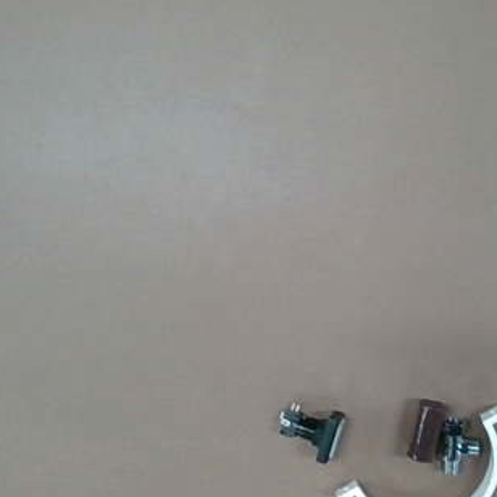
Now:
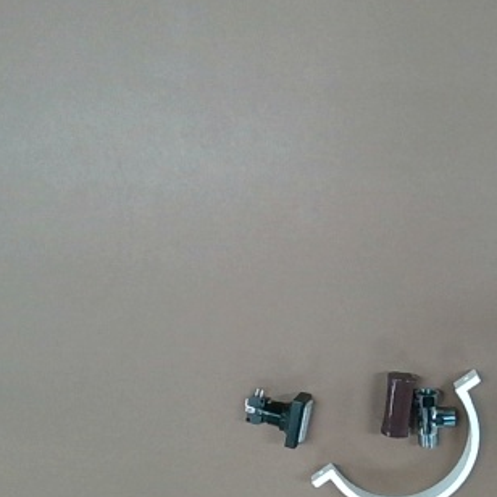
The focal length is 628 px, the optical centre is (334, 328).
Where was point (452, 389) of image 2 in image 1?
[478, 421]
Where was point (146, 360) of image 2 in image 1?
[188, 367]
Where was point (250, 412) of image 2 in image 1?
[285, 425]
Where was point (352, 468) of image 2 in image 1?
[376, 487]
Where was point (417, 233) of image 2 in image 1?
[460, 270]
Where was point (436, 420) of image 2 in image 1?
[461, 448]
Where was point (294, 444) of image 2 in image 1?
[325, 460]
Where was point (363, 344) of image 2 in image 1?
[399, 370]
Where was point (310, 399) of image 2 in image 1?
[344, 418]
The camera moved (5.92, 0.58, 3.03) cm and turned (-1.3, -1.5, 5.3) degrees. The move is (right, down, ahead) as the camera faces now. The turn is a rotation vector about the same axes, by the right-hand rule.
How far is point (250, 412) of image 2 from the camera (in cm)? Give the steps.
Match in image 1: (285, 425)
Lens distortion: small
With the camera's turn undone = (285, 425) rotated by (1.3, 1.5, -5.3) degrees = (310, 414)
Disparity in x = 310 - 250 = 60 px
Pixels from centre = 310 - 334 = -24 px
Depth = (focal length * move right - pixels from centre * move ahead) / disparity = (628 * 5.92 - (-24) * 3.03) / 60 = (3717.76 - (-72.72)) / 60 = 3790.48 / 60 = 63.2 cm
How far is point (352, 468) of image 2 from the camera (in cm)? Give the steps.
Match in image 1: (376, 487)
Lens distortion: small
With the camera's turn undone = (376, 487) rotated by (1.3, 1.5, -5.3) degrees = (406, 467)
Disparity in x = 406 - 352 = 54 px
Pixels from centre = 406 - 334 = 72 px
Depth = (focal length * move right - pixels from centre * move ahead) / disparity = (628 * 5.92 - 72 * 3.03) / 54 = (3717.76 - 218.16) / 54 = 3499.6 / 54 = 64.8 cm
